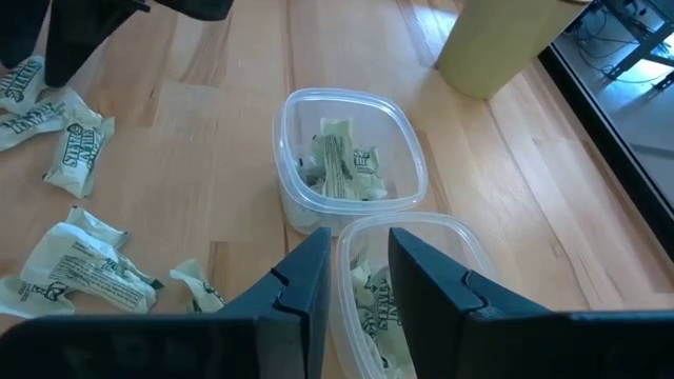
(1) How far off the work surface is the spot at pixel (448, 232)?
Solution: 2.1 inches
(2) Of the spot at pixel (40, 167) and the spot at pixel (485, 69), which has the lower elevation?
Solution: the spot at pixel (40, 167)
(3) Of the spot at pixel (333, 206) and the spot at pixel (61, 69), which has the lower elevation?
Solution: the spot at pixel (61, 69)
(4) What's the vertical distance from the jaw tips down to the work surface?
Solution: 4.0 inches
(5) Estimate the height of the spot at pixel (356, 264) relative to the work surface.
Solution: 2.0 inches
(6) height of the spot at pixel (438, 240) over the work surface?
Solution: 1.9 inches
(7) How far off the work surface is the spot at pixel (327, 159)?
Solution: 1.3 inches
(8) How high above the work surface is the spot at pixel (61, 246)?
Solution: 0.7 inches
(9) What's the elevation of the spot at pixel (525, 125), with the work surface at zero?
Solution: 0.0 inches
